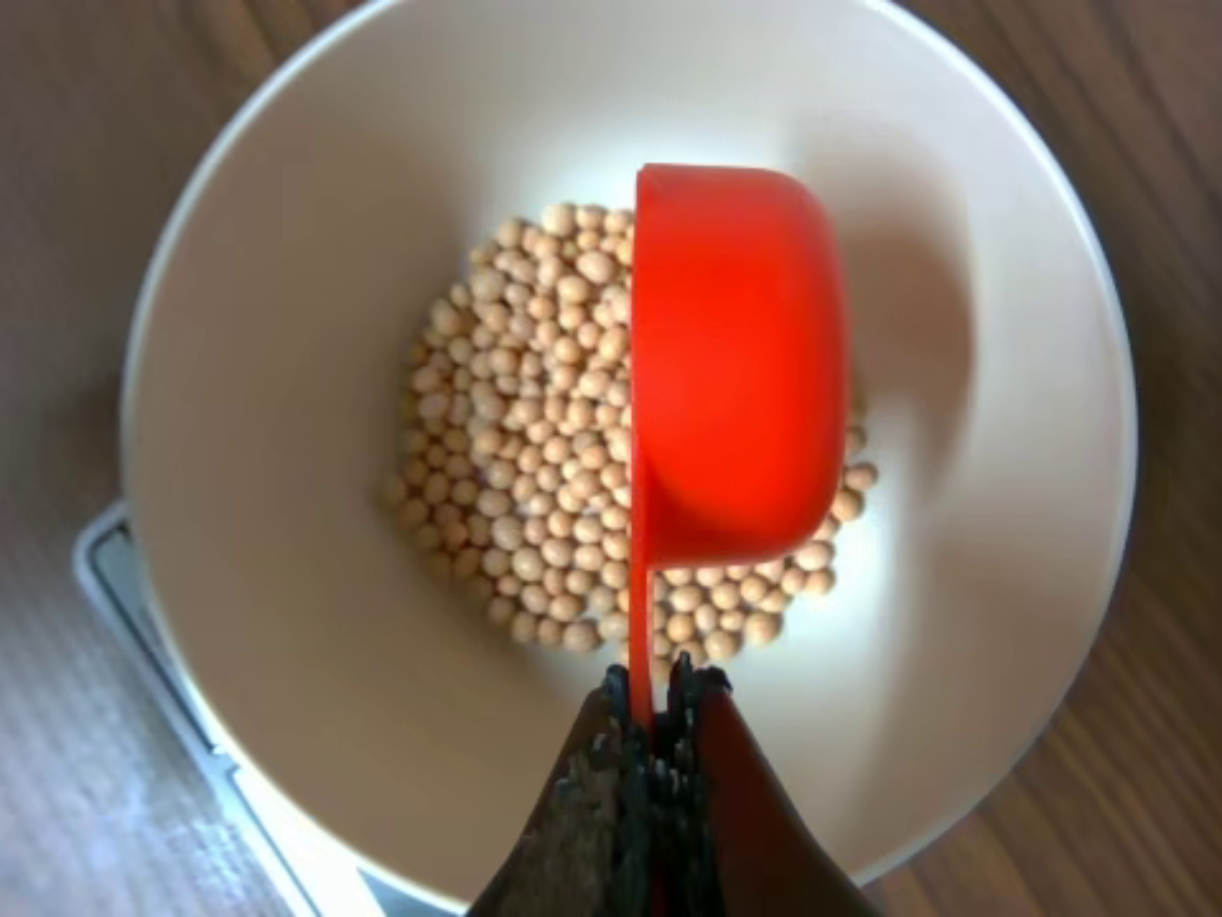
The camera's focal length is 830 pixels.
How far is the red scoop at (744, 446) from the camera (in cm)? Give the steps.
Physical span ~ 2.8 cm
Opposite edges: (633, 445), (842, 447)
Span in the image = sqrt((842 - 633)**2 + (447 - 445)**2) = 209 px
Distance = focal length * physical span / span in the image = 830 * 2.8 / 209 = 11.1 cm
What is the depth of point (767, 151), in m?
0.178
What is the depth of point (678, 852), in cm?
6.4
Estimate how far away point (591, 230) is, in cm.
19.8
